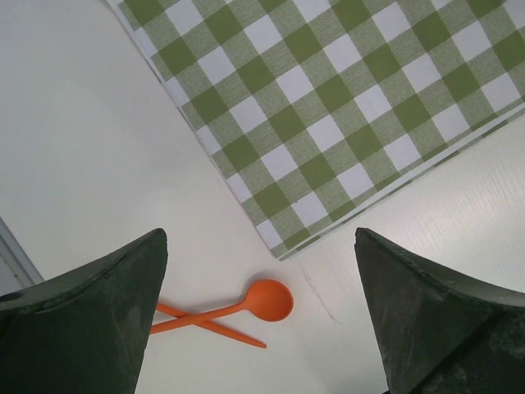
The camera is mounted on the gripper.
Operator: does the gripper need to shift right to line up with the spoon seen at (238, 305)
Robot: no
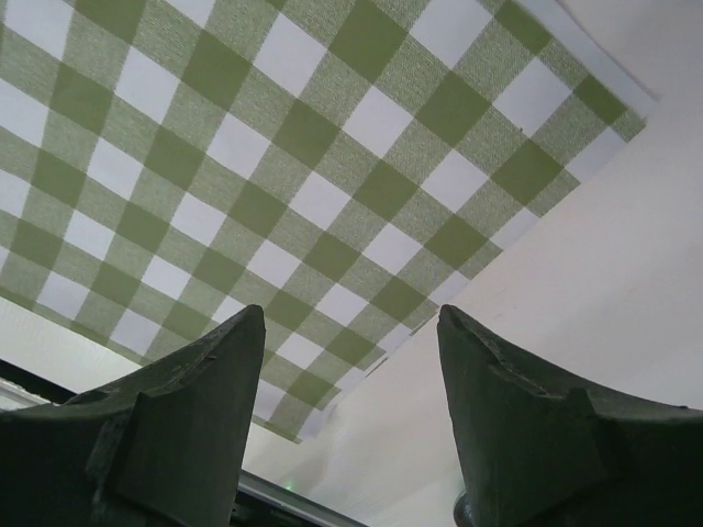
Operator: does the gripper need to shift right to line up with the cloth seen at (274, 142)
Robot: no
